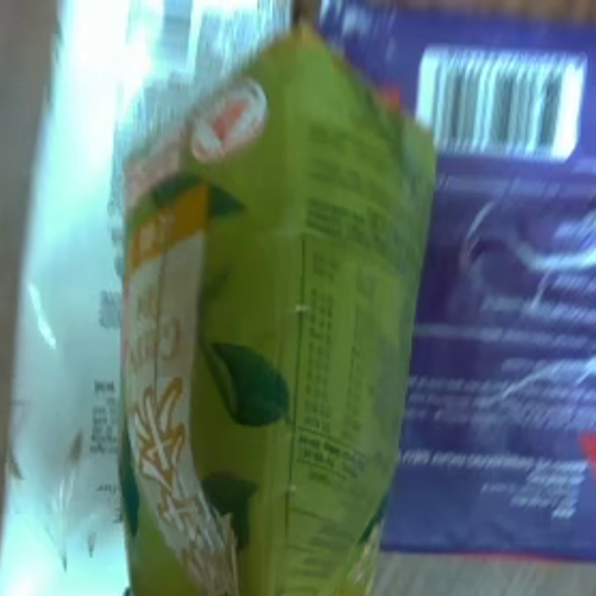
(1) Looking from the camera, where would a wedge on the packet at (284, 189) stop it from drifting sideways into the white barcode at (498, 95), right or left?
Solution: Right
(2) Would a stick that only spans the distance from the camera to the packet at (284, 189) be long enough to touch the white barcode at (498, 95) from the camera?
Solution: No
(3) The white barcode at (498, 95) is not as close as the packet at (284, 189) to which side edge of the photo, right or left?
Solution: Left
